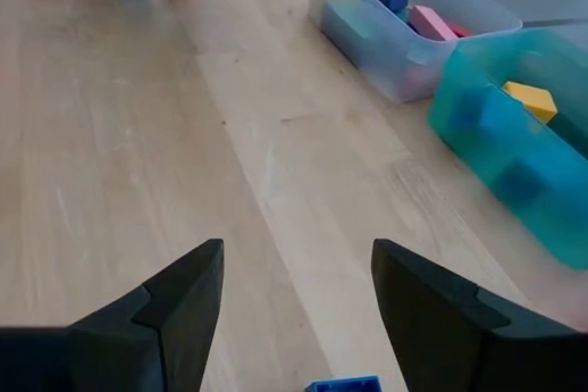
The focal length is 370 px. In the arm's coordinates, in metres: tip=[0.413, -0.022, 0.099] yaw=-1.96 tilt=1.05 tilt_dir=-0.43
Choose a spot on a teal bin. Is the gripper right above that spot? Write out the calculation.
Teal bin: at (549, 166)
Where the gripper would land: (268, 354)
Gap right in the picture ≈ 0.182 m
Gap up in the picture ≈ 0.110 m
Picture right, in the arm's axes = (cos(yaw), sin(yaw)) = (cos(-1.96), sin(-1.96)) = (-0.379, -0.925)
Picture up, in the arm's axes = (-sin(yaw), cos(yaw)) = (0.925, -0.379)
Move = gap right · picture right + gap up · picture up = 0.182 · (-0.379, -0.925) + 0.110 · (0.925, -0.379) = (0.033, -0.210) m
Target = tip + move = (0.413, -0.022) + (0.033, -0.210) = (0.446, -0.232) m
Length of the move = √(0.033² + (-0.210)²) = 0.213 m
Lined up (within 0.02 m)? 0.213 ≥ 0.02, so no
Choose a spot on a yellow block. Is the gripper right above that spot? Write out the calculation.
Yellow block: at (535, 97)
Where the gripper would land: (268, 354)
Gap right in the picture ≈ 0.230 m
Gap up in the picture ≈ 0.210 m
Picture right, in the arm's axes = (cos(yaw), sin(yaw)) = (cos(-1.96), sin(-1.96)) = (-0.379, -0.925)
Picture up, in the arm's axes = (-sin(yaw), cos(yaw)) = (0.925, -0.379)
Move = gap right · picture right + gap up · picture up = 0.230 · (-0.379, -0.925) + 0.210 · (0.925, -0.379) = (0.107, -0.292) m
Target = tip + move = (0.413, -0.022) + (0.107, -0.292) = (0.520, -0.314) m
Length of the move = √(0.107² + (-0.292)²) = 0.311 m
Lined up (within 0.02 m)? 0.311 ≥ 0.02, so no
